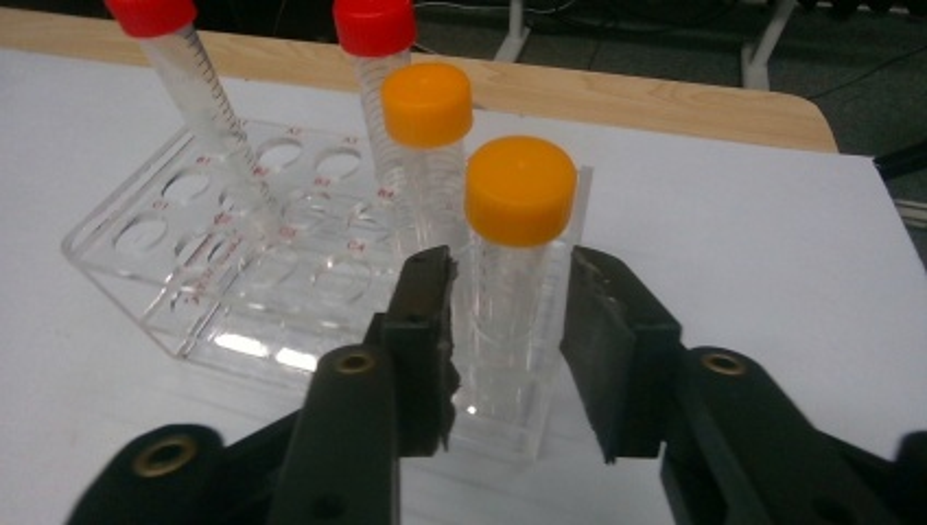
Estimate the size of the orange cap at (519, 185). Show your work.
True size ≈ 2.1 cm
Opposite edges: (509, 243), (528, 138)
Apparent size = √((528 - 509)² + (243 - 138)²) = 107 px
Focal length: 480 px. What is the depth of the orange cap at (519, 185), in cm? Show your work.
Depth = focal length · true size / apparent size = 480 · 2.1 / 107 = 9.4 cm
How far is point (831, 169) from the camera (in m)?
0.262
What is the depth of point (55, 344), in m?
0.208
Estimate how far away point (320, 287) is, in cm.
13.7
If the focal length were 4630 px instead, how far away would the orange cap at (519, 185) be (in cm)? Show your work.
Depth = focal length · true size / apparent size = 4630 · 2.1 / 107 = 90.9 cm
